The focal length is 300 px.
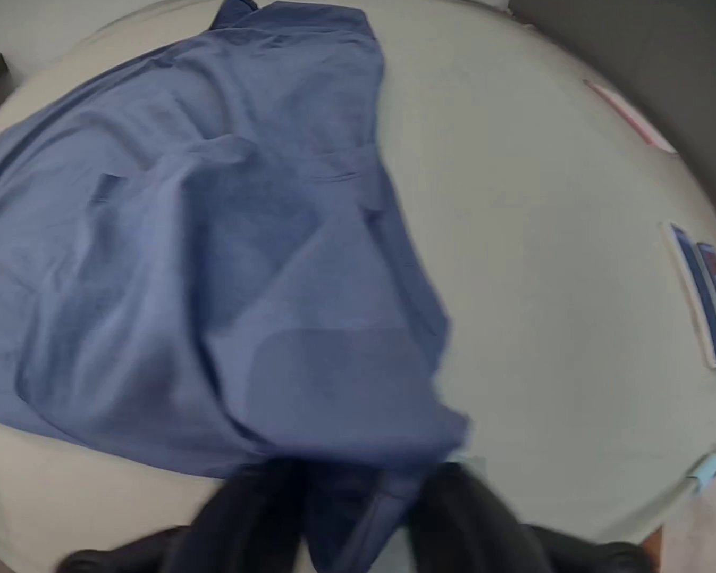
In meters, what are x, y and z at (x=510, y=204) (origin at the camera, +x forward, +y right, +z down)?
(0.186, 0.102, -0.058)

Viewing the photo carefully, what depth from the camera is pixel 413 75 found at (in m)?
0.266

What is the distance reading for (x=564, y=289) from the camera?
0.162 m

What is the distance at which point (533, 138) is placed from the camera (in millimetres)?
236

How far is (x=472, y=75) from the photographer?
28.9 cm

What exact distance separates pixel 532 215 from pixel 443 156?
7.4cm

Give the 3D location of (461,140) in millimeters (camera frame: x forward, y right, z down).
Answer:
(213, 80, -116)

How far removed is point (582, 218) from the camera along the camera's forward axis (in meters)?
0.191

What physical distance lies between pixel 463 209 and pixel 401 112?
108 mm

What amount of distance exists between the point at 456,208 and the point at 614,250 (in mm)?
141

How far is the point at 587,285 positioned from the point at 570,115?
284mm

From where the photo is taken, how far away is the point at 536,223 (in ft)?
0.596

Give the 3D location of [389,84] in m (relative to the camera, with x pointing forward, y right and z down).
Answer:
(0.248, 0.030, -0.191)

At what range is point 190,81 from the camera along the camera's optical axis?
22.8 cm

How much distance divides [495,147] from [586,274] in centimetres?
12.0

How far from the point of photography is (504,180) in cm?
19.7

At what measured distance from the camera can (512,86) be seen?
0.296 metres

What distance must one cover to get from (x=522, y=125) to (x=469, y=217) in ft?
0.537
